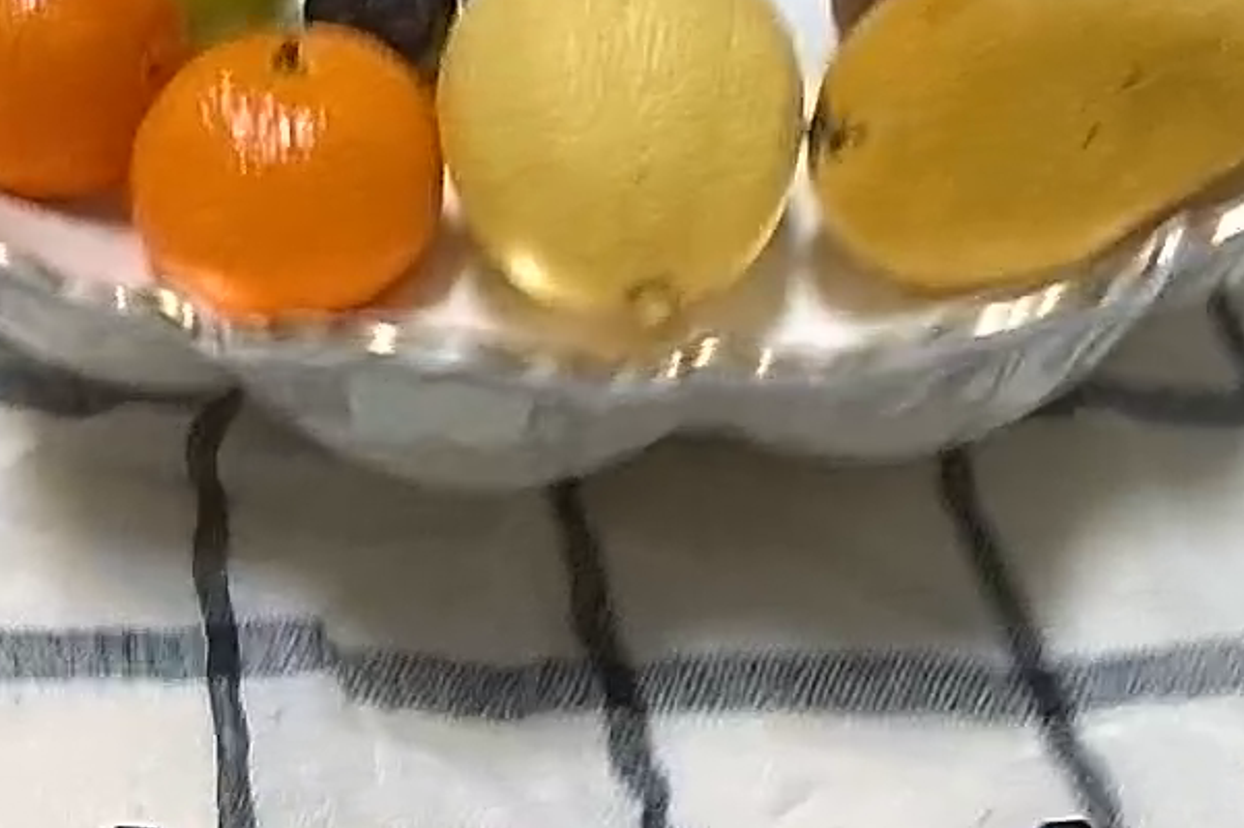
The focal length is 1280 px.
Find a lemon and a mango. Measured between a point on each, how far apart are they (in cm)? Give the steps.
Lemon: at (622, 137), depth ≈ 16.3 cm
Mango: at (1054, 94), depth ≈ 15.9 cm
Gap in the image plane ≈ 5.9 cm
Depth gap = 16.3 - 15.9 = 0.4 cm
Straight-line distance = sqrt(gap in the image plane^2 + depth gap^2) = sqrt(5.9^2 + 0.4^2) = 5.9 cm
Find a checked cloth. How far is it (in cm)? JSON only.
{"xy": [785, 727], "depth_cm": 16.6}
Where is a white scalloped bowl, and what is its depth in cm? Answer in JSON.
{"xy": [578, 419], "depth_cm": 13.1}
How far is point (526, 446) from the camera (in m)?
0.139
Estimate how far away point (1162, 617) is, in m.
0.175
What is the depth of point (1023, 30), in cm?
15.6
